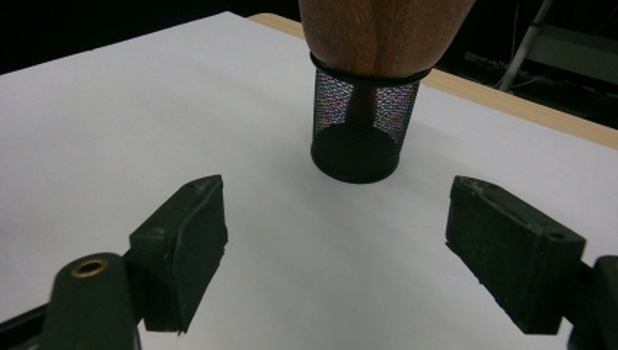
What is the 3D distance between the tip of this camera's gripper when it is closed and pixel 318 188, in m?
0.155

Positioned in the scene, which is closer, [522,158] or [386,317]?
[386,317]

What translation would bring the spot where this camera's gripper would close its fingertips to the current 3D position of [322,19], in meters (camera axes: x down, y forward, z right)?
(-0.092, 0.062, -0.001)

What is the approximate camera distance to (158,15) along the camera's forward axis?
0.766 metres

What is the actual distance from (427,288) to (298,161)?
0.150 m

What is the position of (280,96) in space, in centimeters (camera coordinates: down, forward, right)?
(-9.0, 36.9, -3.2)

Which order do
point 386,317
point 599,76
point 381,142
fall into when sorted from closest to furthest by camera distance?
point 386,317, point 381,142, point 599,76

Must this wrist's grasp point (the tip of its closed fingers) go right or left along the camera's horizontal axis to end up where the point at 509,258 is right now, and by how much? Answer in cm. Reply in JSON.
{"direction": "right", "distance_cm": 3.8}

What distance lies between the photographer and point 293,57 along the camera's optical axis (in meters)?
0.446

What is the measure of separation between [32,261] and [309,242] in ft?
0.617

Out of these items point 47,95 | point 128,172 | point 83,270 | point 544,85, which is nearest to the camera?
point 83,270

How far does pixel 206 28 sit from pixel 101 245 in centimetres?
41.0

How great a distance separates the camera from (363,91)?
0.213 m

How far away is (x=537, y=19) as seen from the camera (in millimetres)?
1264

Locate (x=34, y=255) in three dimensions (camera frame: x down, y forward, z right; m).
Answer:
(0.056, 0.216, -0.188)

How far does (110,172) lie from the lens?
0.275m

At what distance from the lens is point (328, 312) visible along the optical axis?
19.3 cm

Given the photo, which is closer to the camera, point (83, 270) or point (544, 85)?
point (83, 270)

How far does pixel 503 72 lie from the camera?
1748 mm

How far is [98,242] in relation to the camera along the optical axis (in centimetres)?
22.5

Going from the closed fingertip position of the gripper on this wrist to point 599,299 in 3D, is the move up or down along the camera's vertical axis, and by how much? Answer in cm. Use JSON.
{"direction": "down", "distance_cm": 1.6}

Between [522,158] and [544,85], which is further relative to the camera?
[544,85]

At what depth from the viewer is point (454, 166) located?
0.290 meters

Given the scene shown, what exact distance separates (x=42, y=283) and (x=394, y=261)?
0.231 metres

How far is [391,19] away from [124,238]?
22.5 centimetres

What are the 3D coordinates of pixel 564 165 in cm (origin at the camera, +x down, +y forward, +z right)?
(-0.9, 29.5, 24.1)

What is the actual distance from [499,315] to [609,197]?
0.170 m
